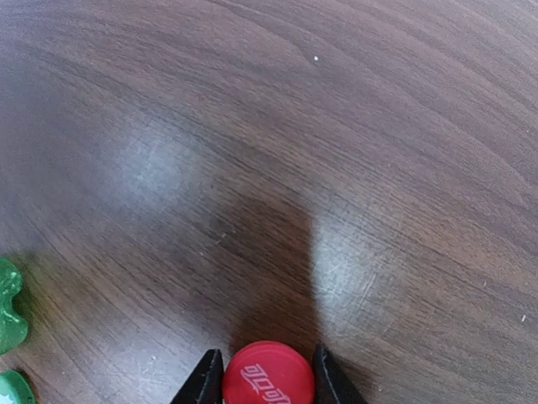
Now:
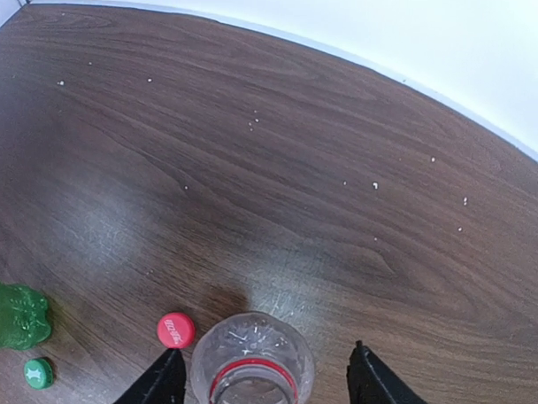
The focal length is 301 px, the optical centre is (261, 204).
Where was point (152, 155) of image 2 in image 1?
[241, 4]
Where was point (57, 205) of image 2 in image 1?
[56, 98]
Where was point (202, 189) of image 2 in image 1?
[349, 62]
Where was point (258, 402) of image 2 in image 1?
moved
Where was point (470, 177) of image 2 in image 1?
out of view
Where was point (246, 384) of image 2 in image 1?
moved
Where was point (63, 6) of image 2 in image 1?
out of view
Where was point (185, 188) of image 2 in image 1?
[313, 57]
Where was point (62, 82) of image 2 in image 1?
out of view
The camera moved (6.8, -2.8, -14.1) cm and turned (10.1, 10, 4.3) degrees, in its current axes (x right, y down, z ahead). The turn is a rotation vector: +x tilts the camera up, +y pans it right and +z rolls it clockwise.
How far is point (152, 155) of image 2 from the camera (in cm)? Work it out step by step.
In image 1: (241, 4)
Lens distortion: too large to triangulate
Estimated depth ~ 28.4 cm
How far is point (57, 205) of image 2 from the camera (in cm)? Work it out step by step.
In image 1: (56, 98)
Lens distortion: too large to triangulate
Estimated depth ~ 26.2 cm
